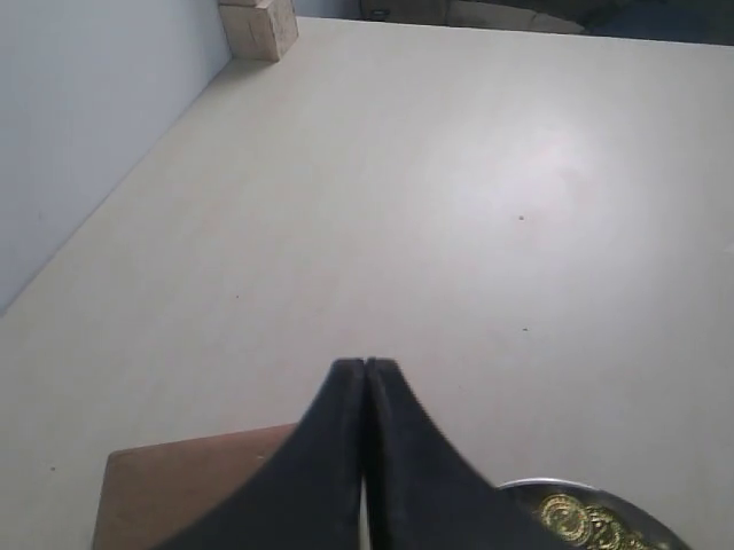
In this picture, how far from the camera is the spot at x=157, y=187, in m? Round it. 0.68 m
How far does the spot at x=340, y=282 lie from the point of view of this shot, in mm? 549 mm
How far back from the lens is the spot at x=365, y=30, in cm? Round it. 89 cm
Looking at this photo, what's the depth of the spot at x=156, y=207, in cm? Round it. 65 cm
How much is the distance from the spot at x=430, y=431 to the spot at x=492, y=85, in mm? 728 mm
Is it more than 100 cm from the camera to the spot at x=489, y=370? no
